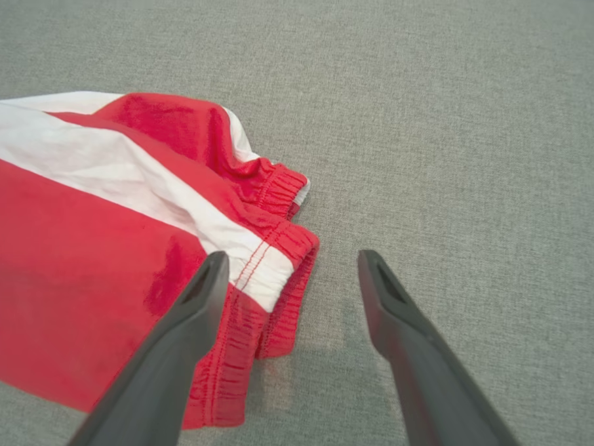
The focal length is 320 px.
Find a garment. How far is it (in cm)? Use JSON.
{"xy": [23, 247], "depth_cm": 15.4}
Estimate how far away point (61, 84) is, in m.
0.237
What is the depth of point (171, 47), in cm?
24.3
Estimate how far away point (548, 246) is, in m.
0.183
